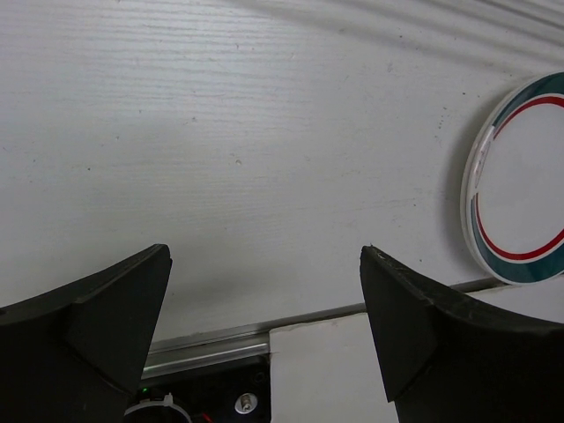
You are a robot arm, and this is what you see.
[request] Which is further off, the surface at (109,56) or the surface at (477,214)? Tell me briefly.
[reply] My answer is the surface at (477,214).
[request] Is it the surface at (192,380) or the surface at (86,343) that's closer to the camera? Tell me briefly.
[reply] The surface at (86,343), it seems.
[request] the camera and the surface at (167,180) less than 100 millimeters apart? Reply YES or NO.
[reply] NO.
